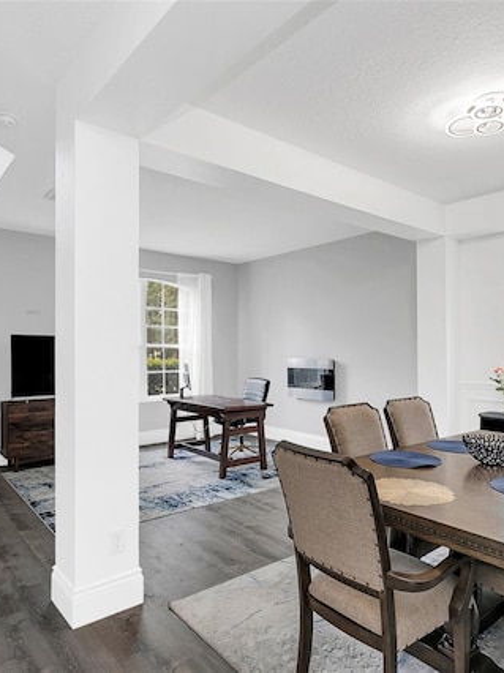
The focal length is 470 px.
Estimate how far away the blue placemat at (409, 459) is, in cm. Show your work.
Endpoints: (369, 456), (441, 461)
Real size ≈ 38.2 cm
Size in pixels = sqrt((441 - 369)^2 + (461 - 456)^2) = 72 px
Distance from the camera = focal length * real size / size in pixels = 470 * 38.2 / 72 = 249.4 cm
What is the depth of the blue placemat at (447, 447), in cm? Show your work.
Endpoints: (427, 444), (466, 447)
Real size ≈ 23.3 cm
Size in pixels = sqrt((466 - 427)^2 + (447 - 444)^2) = 39 px
Distance from the camera = focal length * real size / size in pixels = 470 * 23.3 / 39 = 280.8 cm
